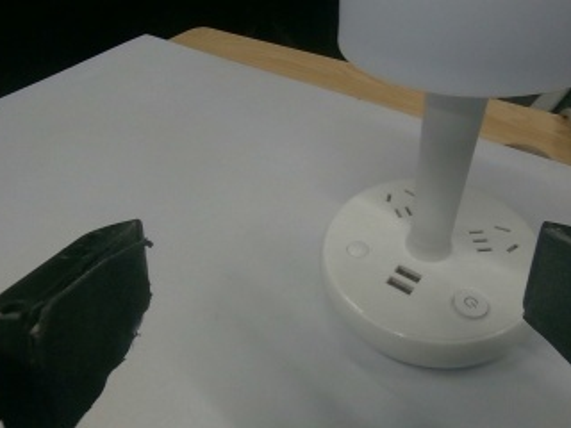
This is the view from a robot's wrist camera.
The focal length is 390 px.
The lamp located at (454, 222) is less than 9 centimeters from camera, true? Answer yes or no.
no
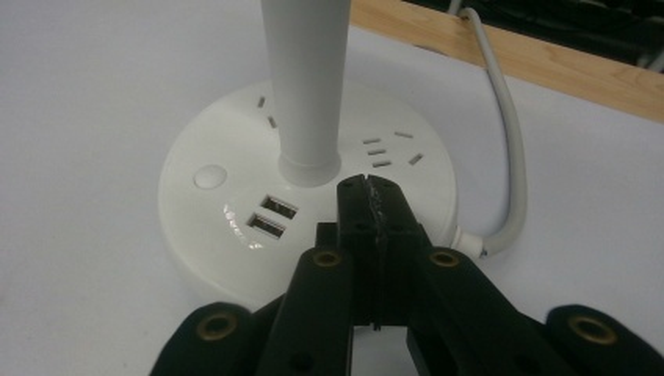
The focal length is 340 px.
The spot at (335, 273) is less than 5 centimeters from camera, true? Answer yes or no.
no
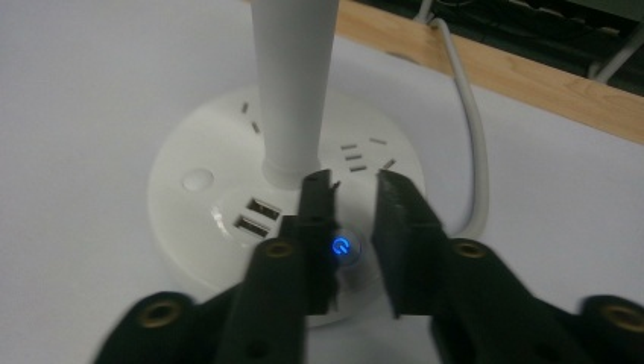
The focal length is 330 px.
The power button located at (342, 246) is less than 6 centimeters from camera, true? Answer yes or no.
no
